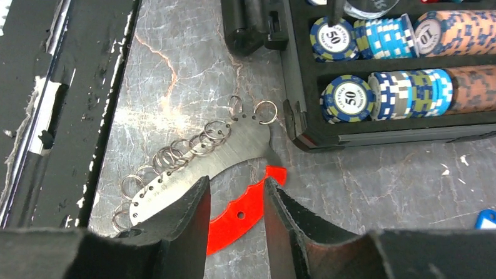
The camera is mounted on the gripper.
Prompt: Where would you grab the blue tag at pixel column 488, row 220, its left or right side, to pull it in toward the middle of the image?
(A) left (B) right
Response: (A)

Prompt: Suppose two grippers wait at opposite side edges of the image. Which one, left or right, has the longer reach to the blue tag at pixel column 488, row 220?
(A) right (B) left
Response: (B)

